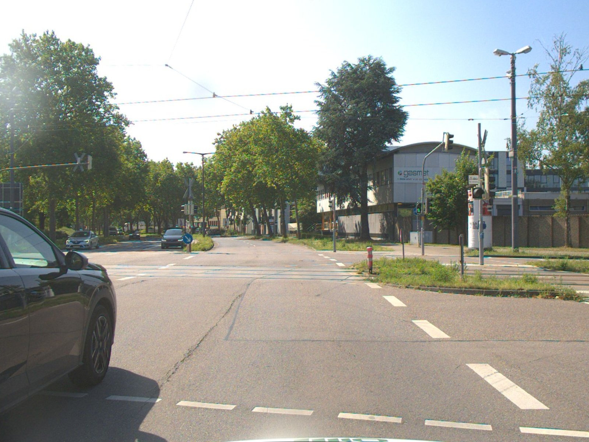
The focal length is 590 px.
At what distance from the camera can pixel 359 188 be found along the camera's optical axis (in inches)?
2307

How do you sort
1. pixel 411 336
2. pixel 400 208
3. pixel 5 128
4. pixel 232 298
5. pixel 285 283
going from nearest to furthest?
1. pixel 411 336
2. pixel 232 298
3. pixel 285 283
4. pixel 5 128
5. pixel 400 208

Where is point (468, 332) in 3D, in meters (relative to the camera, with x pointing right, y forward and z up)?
(2.53, 8.57, -1.53)

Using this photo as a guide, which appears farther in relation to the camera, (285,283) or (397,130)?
(397,130)

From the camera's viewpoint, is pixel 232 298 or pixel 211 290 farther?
pixel 211 290

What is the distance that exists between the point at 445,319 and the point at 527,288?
3571 mm

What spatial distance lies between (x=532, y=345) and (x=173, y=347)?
4542 mm

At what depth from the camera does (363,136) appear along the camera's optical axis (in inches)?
2288

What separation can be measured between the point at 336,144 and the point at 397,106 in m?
9.26

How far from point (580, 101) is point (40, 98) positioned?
1711 inches

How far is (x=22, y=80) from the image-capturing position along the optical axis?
5243cm

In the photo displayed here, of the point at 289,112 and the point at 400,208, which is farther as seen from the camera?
the point at 400,208

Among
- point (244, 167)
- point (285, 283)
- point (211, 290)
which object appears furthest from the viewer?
point (244, 167)

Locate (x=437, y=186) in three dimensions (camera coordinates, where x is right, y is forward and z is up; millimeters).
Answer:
(11759, 48692, 2731)

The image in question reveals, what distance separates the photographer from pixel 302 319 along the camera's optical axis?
9.59 metres

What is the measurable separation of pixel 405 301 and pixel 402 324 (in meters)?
2.62

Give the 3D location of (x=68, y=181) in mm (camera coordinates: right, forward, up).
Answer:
(-21195, 56337, 3508)

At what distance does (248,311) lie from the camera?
10.6m

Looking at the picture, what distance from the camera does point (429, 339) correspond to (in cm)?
803

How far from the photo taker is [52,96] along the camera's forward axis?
5224 cm

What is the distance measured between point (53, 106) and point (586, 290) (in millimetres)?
48968

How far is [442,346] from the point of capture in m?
7.59

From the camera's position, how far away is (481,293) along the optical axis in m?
12.7
